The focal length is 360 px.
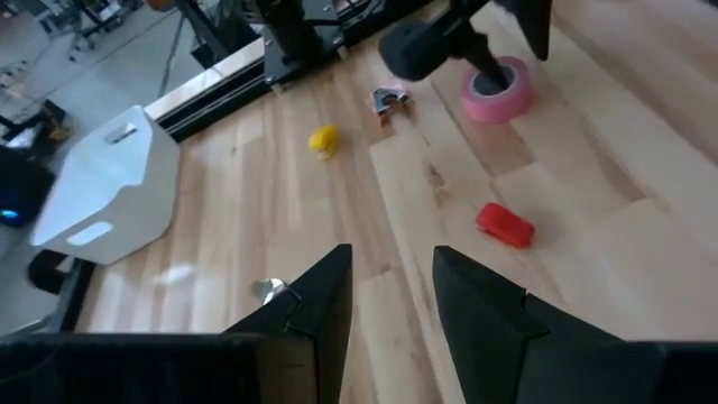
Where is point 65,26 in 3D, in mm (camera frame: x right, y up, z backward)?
(-3767, 2272, -4577)

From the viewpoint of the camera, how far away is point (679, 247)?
22.2cm

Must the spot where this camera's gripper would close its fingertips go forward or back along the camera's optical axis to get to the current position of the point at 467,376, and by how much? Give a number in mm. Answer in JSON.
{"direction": "back", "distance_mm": 28}

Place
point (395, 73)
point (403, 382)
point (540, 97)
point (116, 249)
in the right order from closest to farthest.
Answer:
point (403, 382), point (395, 73), point (540, 97), point (116, 249)

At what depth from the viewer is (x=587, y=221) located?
0.833 ft

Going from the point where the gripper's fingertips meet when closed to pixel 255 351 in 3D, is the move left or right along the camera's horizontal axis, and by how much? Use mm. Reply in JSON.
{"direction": "left", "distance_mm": 20}

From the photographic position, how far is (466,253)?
280mm

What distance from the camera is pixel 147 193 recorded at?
0.44 m

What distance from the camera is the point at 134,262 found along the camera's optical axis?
45.9 centimetres

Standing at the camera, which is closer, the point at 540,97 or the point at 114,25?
the point at 540,97

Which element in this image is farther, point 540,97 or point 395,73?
point 540,97

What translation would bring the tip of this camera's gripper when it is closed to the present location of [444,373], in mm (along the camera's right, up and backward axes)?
(46, -93, -132)

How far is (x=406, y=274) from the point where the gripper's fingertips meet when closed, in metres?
0.19

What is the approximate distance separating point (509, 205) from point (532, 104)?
0.353 ft

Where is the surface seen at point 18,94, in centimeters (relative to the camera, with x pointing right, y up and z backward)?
(-369.0, 118.3, -387.2)

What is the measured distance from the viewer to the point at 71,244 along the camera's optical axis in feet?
1.41

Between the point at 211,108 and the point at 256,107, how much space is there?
0.08 meters

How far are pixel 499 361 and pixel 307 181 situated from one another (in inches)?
13.74

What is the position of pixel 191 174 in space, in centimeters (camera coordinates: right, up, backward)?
(-24.2, 4.3, -51.4)

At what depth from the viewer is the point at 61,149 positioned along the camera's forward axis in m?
3.30

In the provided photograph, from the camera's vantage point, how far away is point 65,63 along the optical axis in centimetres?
463.7

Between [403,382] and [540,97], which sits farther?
[540,97]

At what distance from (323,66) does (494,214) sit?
1.173 ft

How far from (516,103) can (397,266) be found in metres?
0.18

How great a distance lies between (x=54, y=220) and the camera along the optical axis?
43.5 cm

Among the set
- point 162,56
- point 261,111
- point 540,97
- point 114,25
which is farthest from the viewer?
point 114,25
